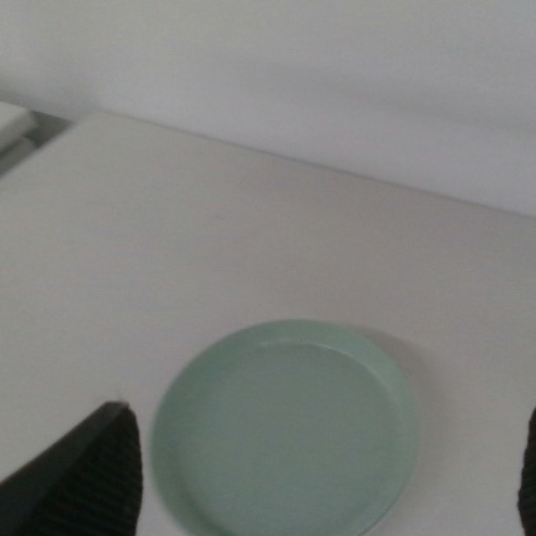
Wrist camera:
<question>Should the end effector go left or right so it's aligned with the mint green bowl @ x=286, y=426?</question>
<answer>left</answer>
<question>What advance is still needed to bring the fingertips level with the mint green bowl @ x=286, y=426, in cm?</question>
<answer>32.2</answer>
